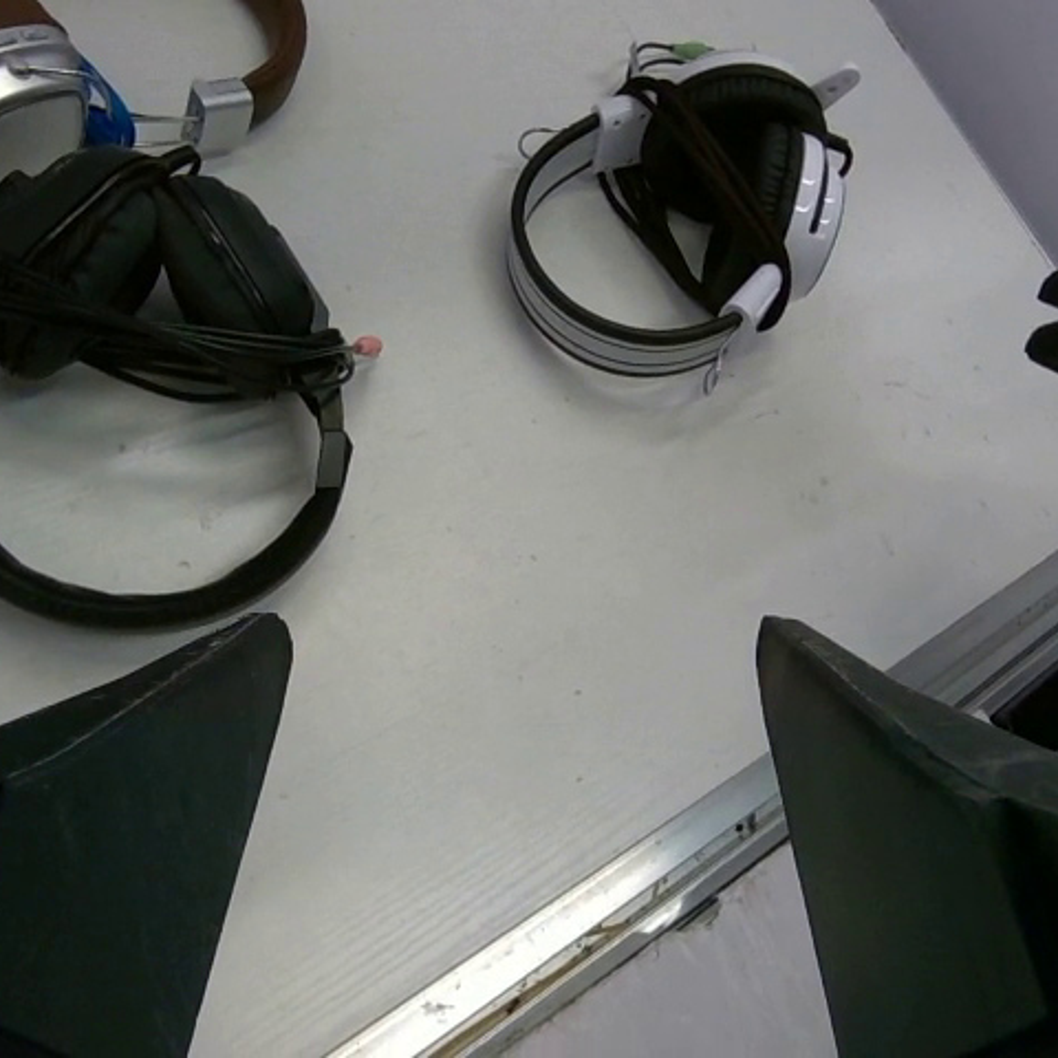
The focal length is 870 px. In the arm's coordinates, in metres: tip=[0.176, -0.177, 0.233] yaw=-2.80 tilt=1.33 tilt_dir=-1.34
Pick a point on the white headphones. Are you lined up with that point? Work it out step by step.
White headphones: at (688, 212)
Spot straight below the gripper: (310, 794)
Error right in the picture ≈ 0.172 m
Error up in the picture ≈ 0.335 m
Picture right, in the arm's axes = (cos(yaw), sin(yaw)) = (cos(-2.80), sin(-2.80)) = (-0.942, -0.335)
Picture up, in the arm's axes = (-sin(yaw), cos(yaw)) = (0.335, -0.942)
Move = error right × picture right + error up × picture up = 0.172 × (-0.942, -0.335) + 0.335 × (0.335, -0.942) = (-0.050, -0.373) m
Target = tip + move = (0.176, -0.177) + (-0.050, -0.373) = (0.126, -0.550) m
Distance to move = √((-0.050)² + (-0.373)²) = 0.376 m
Lined up (within 0.02 m)? 0.376 ≥ 0.02, so no
